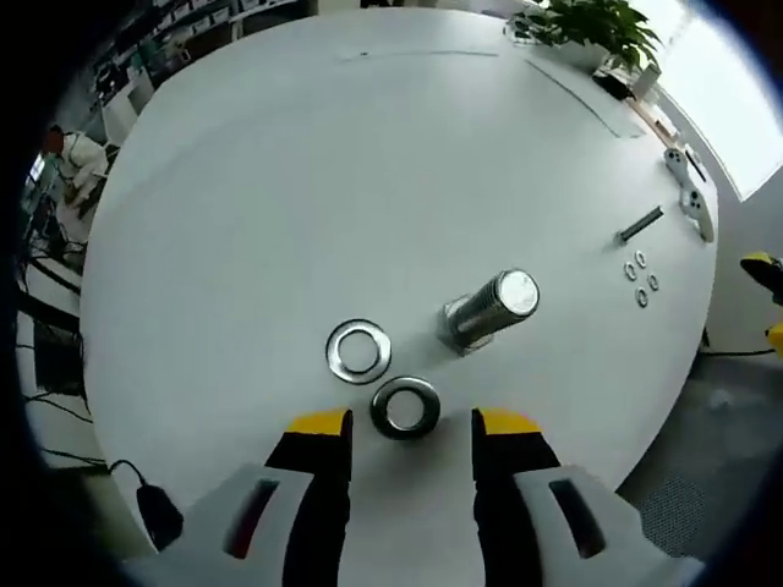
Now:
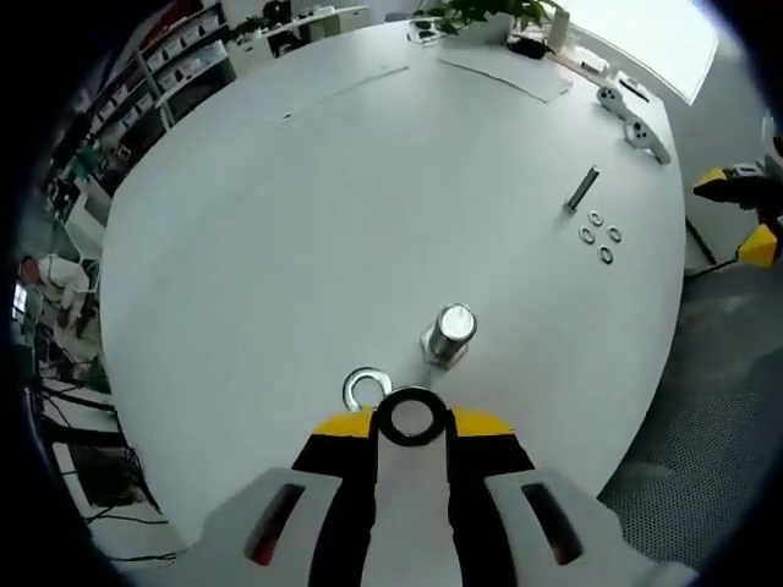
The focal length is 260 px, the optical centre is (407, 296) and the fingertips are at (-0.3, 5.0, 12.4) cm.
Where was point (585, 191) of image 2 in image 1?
[642, 227]
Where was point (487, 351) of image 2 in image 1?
[510, 349]
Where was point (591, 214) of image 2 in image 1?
[638, 254]
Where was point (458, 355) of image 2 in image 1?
[481, 342]
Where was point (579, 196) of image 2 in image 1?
[634, 230]
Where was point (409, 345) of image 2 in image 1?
[423, 315]
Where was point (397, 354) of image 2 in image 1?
[407, 317]
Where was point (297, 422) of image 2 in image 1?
[269, 365]
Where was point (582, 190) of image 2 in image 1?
[640, 225]
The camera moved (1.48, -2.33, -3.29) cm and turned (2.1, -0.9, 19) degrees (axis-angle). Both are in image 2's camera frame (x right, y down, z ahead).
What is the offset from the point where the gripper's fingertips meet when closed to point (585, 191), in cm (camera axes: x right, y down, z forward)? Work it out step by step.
Same point in image 1: (642, 227)
Lens distortion: too large to triangulate
Depth ≈ 19.0 cm
Right of the camera ≈ 17.0 cm
Down from the camera ≈ -10.1 cm
Offset = (right, down, depth) − fingertips = (17.0, -10.1, 19.0) − (-0.3, 5.0, 12.4) = (17.3, -15.1, 6.6) cm
If I closed now, would that point be between the fingertips? no
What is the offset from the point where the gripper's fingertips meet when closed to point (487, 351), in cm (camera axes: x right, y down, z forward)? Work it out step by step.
Same point in image 1: (510, 349)
Lens distortion: small
Corrected for the turn = (510, 349) rotated by (-2.1, 0.9, -19) degrees = (529, 322)
Disparity in x = 529 − 487 = 42 px
Pixels from centre = 529 − 407 = 122 px
Depth = (focal length × move right − pixels from centre × move ahead) ÷ disparity = (260 × 1.48 − 122 × (-3.29)) ÷ 42 = (384.8 − (-401.38)) ÷ 42 = 786.18 ÷ 42 = 18.7 cm
Right of the camera ≈ 6.1 cm
Down from the camera ≈ 4.1 cm
Offset = (right, down, depth) − fingertips = (6.1, 4.1, 18.7) − (-0.3, 5.0, 12.4) = (6.4, -0.9, 6.3) cm
If I closed now, would that point be between the fingertips? no
